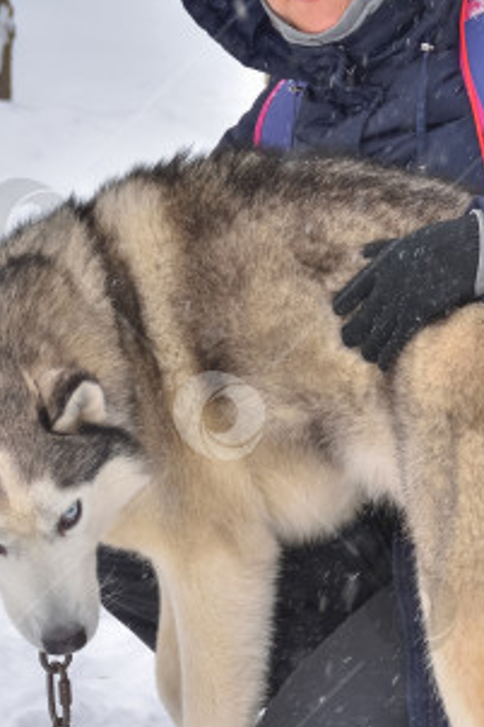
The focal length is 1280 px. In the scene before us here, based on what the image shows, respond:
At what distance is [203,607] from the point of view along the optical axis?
9.82 feet

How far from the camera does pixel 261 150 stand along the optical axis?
3.03 m

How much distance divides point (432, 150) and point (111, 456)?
1020 millimetres

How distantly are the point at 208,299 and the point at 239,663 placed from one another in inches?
32.8

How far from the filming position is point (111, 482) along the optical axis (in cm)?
282

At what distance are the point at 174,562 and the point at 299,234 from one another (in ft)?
2.68

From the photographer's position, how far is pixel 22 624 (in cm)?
270

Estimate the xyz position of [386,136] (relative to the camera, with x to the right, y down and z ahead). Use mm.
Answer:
(353, -557, 3080)

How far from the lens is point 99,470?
276cm

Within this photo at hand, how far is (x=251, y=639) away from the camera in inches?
118

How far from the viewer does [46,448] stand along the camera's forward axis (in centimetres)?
271

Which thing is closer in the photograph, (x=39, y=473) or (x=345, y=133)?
(x=39, y=473)

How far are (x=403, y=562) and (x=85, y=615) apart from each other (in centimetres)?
71

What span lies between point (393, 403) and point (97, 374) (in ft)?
2.44

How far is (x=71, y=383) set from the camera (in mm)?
2710

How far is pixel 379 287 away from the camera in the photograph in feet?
7.93

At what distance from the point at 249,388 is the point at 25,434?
0.49 m

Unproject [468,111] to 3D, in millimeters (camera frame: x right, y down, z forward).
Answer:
(529, -588, 2922)

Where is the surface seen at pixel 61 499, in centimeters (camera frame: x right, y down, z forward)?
(-37, 28, 272)
